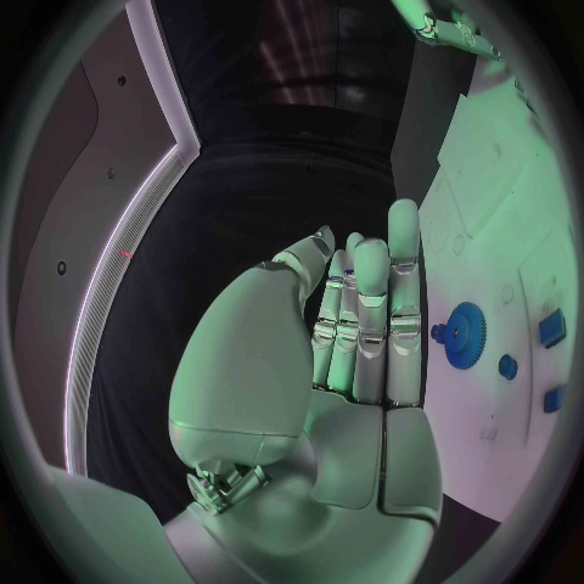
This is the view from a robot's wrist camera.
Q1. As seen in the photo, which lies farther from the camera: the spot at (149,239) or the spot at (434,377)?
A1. the spot at (149,239)

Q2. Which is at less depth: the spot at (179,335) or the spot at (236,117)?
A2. the spot at (179,335)

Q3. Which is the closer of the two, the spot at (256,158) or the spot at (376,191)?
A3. the spot at (376,191)

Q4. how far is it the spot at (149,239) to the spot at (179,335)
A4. roughly 32.4 in

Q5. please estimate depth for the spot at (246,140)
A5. roughly 45.2 in

